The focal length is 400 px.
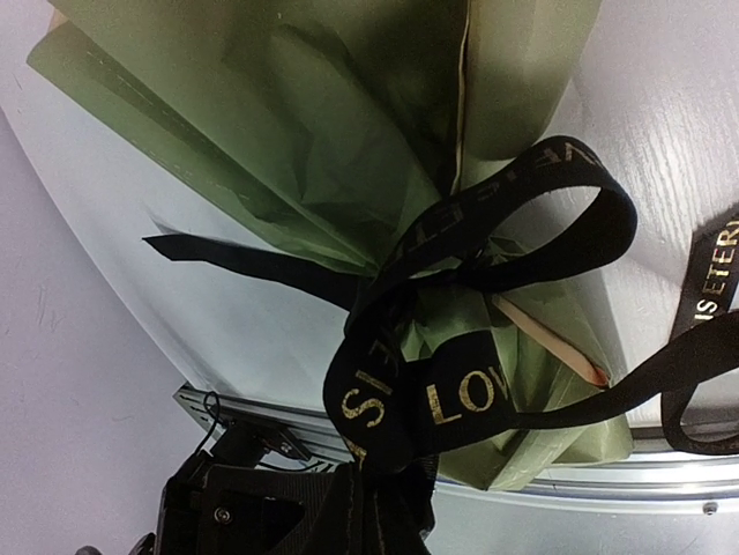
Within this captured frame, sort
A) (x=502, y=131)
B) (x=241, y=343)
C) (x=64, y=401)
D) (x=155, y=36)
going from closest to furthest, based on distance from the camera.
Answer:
(x=155, y=36) → (x=502, y=131) → (x=241, y=343) → (x=64, y=401)

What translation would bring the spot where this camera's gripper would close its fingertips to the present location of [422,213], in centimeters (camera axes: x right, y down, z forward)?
(1.4, -6.9, 1.3)

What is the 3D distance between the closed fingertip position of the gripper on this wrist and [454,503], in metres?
0.313

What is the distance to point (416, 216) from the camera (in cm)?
10.7

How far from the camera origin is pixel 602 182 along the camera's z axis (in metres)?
0.077

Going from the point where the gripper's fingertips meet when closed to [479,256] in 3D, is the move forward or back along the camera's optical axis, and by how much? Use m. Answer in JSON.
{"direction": "forward", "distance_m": 0.036}

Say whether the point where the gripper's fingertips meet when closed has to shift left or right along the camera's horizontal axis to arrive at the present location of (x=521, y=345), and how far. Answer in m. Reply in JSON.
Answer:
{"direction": "right", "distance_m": 0.060}

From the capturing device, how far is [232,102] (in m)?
0.083

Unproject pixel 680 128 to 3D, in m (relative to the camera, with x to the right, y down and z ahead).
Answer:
(0.107, -0.050, 0.097)

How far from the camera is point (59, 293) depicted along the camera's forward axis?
1.631 feet

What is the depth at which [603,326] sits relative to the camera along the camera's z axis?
0.161 meters

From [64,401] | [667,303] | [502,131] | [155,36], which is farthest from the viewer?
[64,401]

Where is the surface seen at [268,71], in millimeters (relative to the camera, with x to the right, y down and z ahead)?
(-21, -47, 80)

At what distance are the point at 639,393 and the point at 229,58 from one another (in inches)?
5.69

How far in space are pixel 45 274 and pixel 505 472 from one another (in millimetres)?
649

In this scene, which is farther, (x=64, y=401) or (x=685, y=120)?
(x=64, y=401)

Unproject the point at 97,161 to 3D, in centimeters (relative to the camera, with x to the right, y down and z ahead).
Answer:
(-25.4, -11.3, 31.5)

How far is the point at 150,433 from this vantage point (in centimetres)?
57.3

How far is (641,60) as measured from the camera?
0.092 metres

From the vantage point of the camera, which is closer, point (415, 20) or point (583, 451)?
point (415, 20)

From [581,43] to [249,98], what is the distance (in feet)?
0.256

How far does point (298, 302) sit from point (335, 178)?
0.188m

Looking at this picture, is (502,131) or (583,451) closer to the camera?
(502,131)

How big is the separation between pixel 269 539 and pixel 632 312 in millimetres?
178

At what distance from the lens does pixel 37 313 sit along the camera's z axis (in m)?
0.467

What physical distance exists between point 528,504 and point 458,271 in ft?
0.858

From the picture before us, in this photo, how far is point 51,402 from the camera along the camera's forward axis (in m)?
0.461
